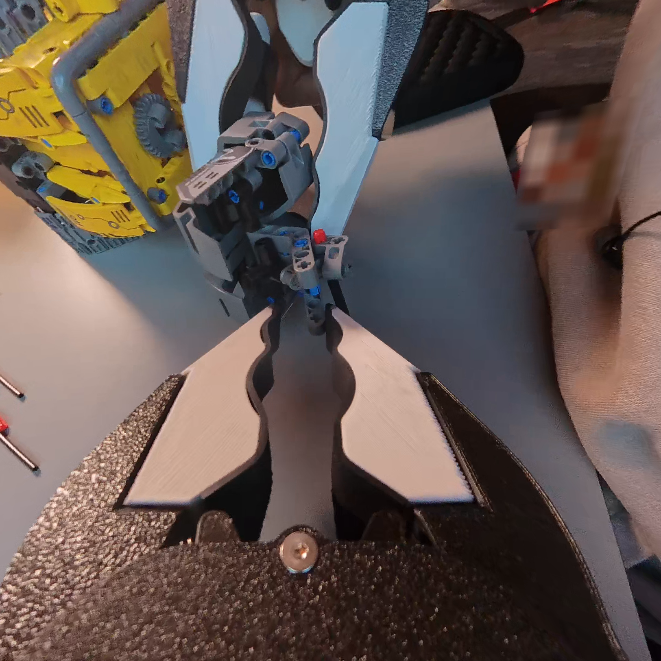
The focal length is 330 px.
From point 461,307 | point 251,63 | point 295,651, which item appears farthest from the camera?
point 461,307

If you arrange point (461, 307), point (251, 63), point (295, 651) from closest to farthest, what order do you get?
point (295, 651), point (251, 63), point (461, 307)

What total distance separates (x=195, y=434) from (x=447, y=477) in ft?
0.18

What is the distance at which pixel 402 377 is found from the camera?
0.314 feet

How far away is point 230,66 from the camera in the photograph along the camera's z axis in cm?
13.7

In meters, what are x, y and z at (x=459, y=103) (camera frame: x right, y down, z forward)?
(0.107, -0.189, 0.293)

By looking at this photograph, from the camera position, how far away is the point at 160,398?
83 millimetres

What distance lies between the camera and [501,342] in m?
0.19

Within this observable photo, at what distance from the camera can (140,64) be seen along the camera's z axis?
0.16 m

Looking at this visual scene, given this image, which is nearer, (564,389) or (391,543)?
(391,543)

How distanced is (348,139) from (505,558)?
0.468 ft

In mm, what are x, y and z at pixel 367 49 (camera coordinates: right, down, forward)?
(13, -103, 127)

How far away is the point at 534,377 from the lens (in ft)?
0.59

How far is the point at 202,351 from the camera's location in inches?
7.72

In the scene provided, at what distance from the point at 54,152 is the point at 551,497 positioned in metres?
0.31

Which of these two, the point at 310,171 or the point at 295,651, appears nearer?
the point at 295,651

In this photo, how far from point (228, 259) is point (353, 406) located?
0.264ft

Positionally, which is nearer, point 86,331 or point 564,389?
point 564,389

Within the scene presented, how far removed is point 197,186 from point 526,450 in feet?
0.61

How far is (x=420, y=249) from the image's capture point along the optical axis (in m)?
0.23

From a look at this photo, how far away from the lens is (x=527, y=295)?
0.668 ft

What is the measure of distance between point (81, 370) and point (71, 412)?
2.7 cm

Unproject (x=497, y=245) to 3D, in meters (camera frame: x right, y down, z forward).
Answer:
(0.107, -0.054, 0.223)
